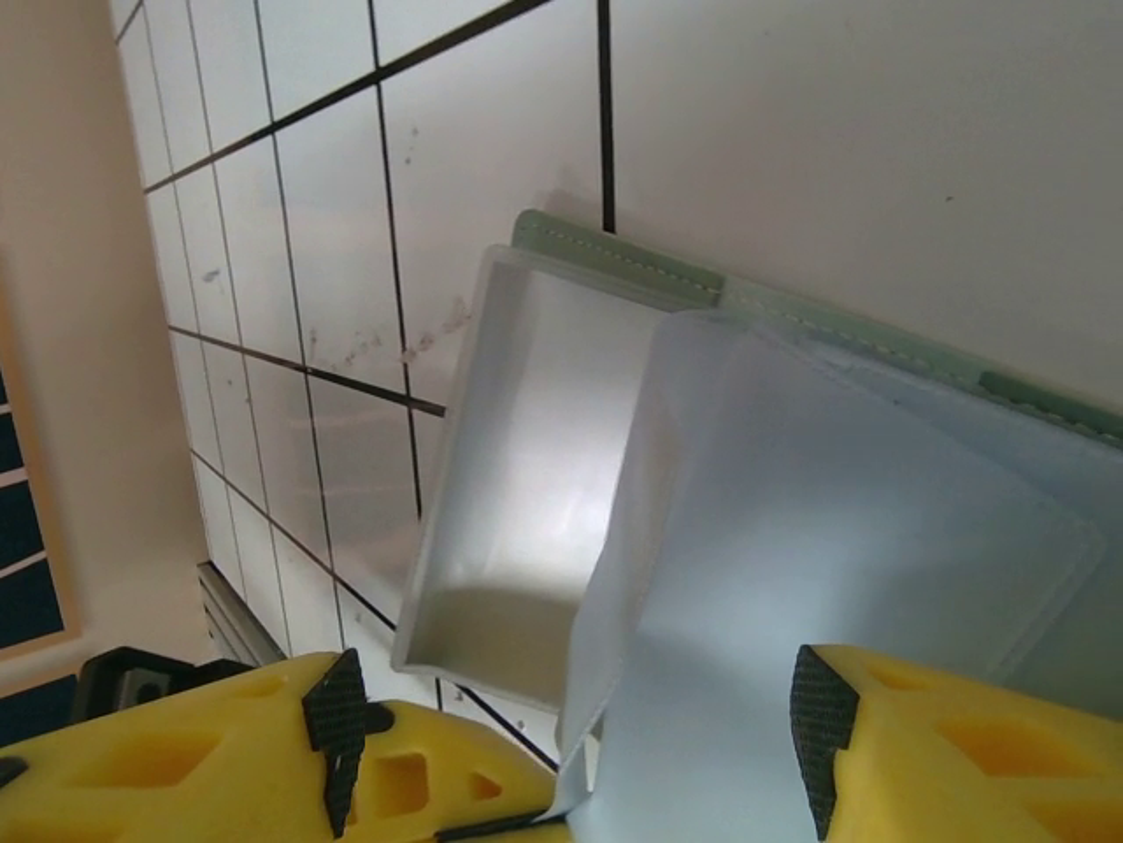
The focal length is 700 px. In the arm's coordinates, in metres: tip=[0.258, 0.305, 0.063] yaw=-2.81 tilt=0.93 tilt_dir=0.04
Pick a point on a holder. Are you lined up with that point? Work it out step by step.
Holder: pixel (527, 473)
Going straight down, the gripper lands at: (749, 601)
Gap right in the picture ≈ -0.064 m
Gap up in the picture ≈ 0.007 m
Picture right, in the arm's axes = (cos(yaw), sin(yaw)) = (cos(-2.81), sin(-2.81)) = (-0.946, -0.326)
Picture up, in the arm's axes = (-sin(yaw), cos(yaw)) = (0.326, -0.946)
Move = gap right × picture right + gap up × picture up = -0.064 × (-0.946, -0.326) + 0.007 × (0.326, -0.946) = (0.063, 0.014) m
New position = tip + move = (0.258, 0.305) + (0.063, 0.014) = (0.321, 0.319) m
Distance to move = √(0.063² + 0.014²) = 0.065 m
Lined up (within 0.02 m)? 0.065 ≥ 0.02, so no
